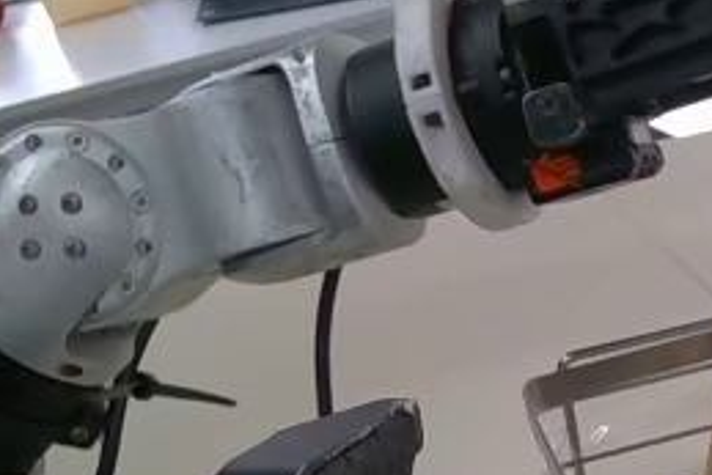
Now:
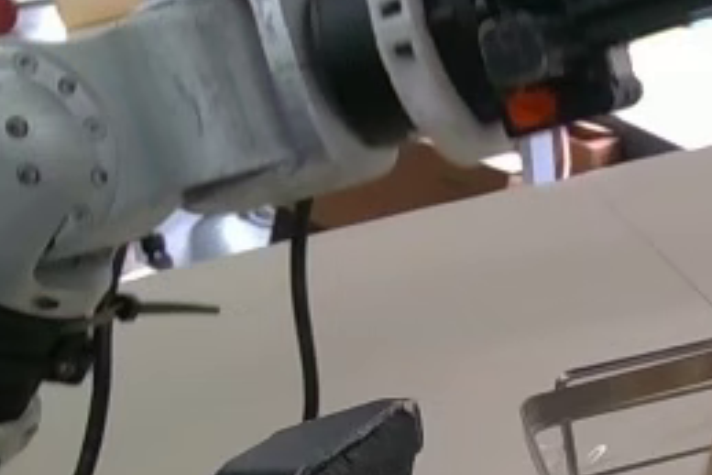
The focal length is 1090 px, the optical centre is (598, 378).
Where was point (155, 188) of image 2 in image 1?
moved
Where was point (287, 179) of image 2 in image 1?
moved
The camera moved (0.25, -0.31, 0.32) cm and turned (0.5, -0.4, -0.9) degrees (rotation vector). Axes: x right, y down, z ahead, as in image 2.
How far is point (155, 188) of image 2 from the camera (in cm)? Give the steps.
In image 1: it moved, so can't triangulate
Depth ≈ 26.3 cm
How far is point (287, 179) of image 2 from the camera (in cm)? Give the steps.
In image 1: it moved, so can't triangulate
Depth ≈ 26.9 cm
